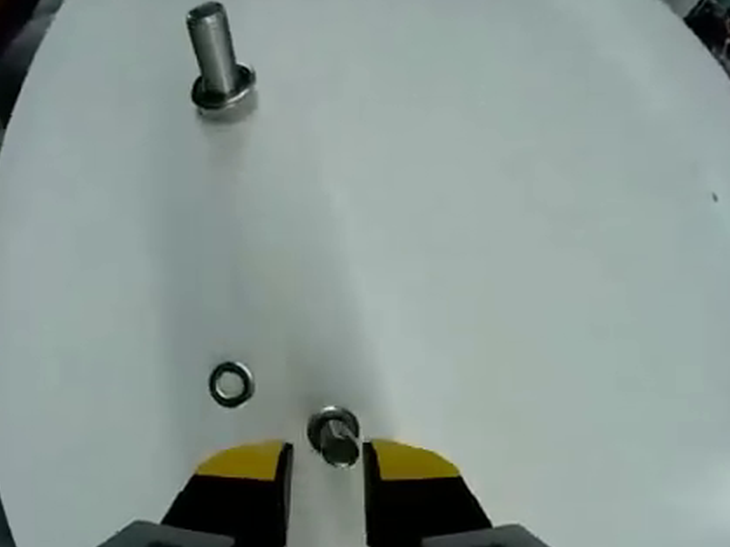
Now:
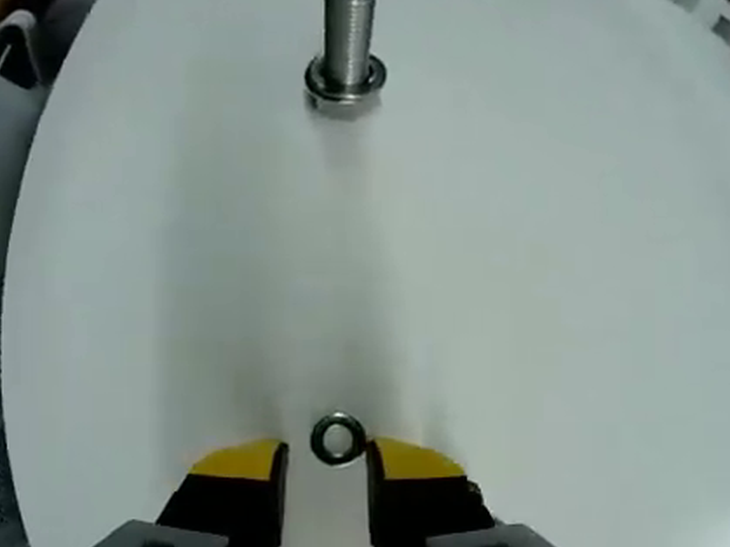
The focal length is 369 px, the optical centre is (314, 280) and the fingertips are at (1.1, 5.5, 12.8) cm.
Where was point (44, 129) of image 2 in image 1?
[2, 168]
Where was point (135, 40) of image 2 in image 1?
[71, 80]
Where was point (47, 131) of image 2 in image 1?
[4, 169]
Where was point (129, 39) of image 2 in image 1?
[66, 79]
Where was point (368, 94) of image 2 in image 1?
[241, 99]
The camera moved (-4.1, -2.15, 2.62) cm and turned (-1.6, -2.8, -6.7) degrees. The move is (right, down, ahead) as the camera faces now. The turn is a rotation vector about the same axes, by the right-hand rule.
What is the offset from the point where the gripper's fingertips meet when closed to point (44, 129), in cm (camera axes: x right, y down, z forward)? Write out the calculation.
In image 1: (2, 168)
Lens distortion: too large to triangulate
Depth ≈ 17.1 cm
Right of the camera ≈ -17.0 cm
Down from the camera ≈ -9.5 cm
From the fingertips = (right, down, depth) - fingertips = (-17.0, -9.5, 17.1) - (1.1, 5.5, 12.8) = (-18.1, -15.0, 4.3) cm
Is that point where the fingertips would close? no
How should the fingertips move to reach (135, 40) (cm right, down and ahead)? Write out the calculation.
In image 1: (71, 80)
Lens distortion: too large to triangulate
Depth ≈ 18.8 cm
Right of the camera ≈ -12.1 cm
Down from the camera ≈ -16.2 cm
From the fingertips = (right, down, depth) - fingertips = (-12.1, -16.2, 18.8) - (1.1, 5.5, 12.8) = (-13.2, -21.7, 6.0) cm
Is that point where the fingertips would close? no
